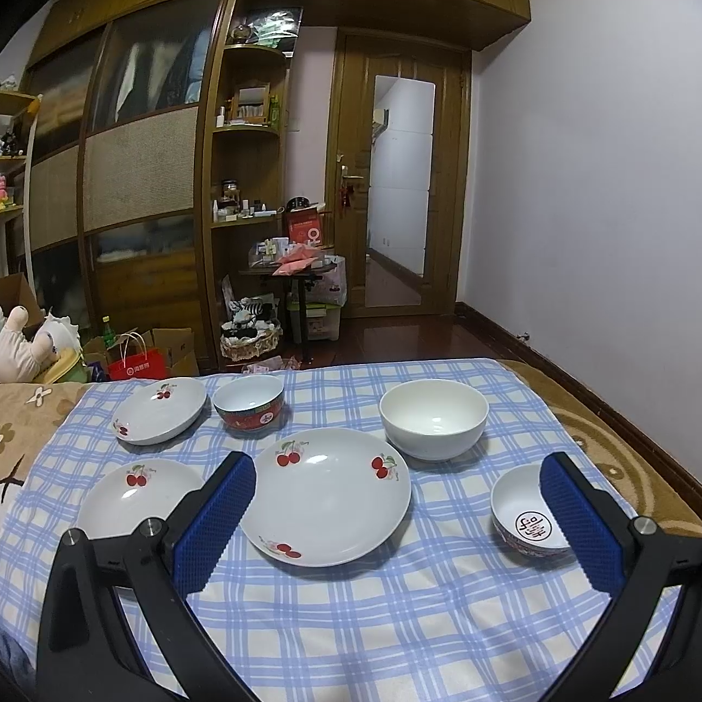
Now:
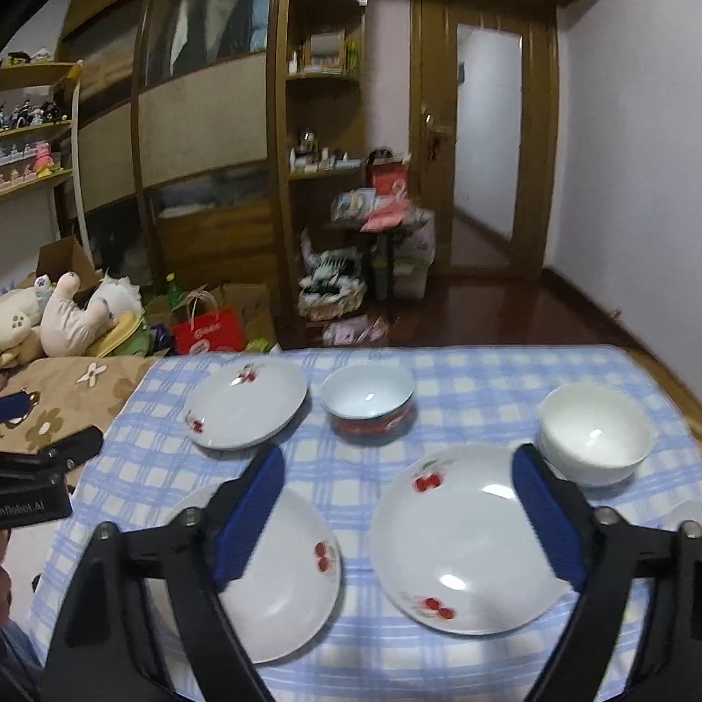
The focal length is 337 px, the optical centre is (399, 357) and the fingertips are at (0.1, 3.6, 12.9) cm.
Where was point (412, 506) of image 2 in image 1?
[274, 477]
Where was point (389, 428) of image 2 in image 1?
[264, 422]
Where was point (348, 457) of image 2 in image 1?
[232, 446]
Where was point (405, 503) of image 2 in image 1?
[269, 475]
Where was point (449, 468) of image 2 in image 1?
[305, 447]
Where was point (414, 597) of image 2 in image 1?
[269, 541]
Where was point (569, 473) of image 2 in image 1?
[411, 450]
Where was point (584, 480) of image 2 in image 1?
[419, 452]
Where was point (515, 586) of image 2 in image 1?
[354, 531]
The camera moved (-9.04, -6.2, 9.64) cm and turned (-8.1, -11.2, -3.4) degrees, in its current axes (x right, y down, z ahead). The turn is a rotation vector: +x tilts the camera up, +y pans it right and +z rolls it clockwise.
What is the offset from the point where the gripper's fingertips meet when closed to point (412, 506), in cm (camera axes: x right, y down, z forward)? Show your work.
Match in image 1: (274, 477)
Lens distortion: significant, but it mostly cancels in the depth
Corrected for the turn = (274, 477) rotated by (8.1, 11.2, 3.4) degrees = (343, 416)
Parallax in y = 416 − 506 = -90 px
Pixels from centre = 416 − 357 = 59 px
Depth = (focal length × move down − pixels from centre × move ahead) / parallax = (337 × (-6.2) − 59 × 9.64) / (-90) = (-2089.4 − 568.76) / (-90) = -2658.16 / (-90) = 29.5 cm
Right of the camera ≈ 1.2 cm
Down from the camera ≈ 14.1 cm
Offset = (right, down, depth) − fingertips = (1.2, 14.1, 29.5) − (0.1, 3.6, 12.9) = (1.1, 10.5, 16.6) cm
Would the fingertips close on that exact spot? no
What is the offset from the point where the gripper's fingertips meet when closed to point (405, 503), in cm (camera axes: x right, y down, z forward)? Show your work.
Match in image 1: (269, 475)
Lens distortion: significant, but it mostly cancels in the depth
Corrected for the turn = (269, 475) rotated by (8.1, 11.2, 3.4) degrees = (339, 414)
Parallax in y = 414 − 503 = -89 px
Pixels from centre = 414 − 357 = 57 px
Depth = (focal length × move down − pixels from centre × move ahead) / parallax = (337 × (-6.2) − 57 × 9.64) / (-89) = (-2089.4 − 549.48) / (-89) = -2638.88 / (-89) = 29.7 cm
Right of the camera ≈ 0.6 cm
Down from the camera ≈ 13.8 cm
Offset = (right, down, depth) − fingertips = (0.6, 13.8, 29.7) − (0.1, 3.6, 12.9) = (0.5, 10.2, 16.8) cm
Would the fingertips close on that exact spot? no
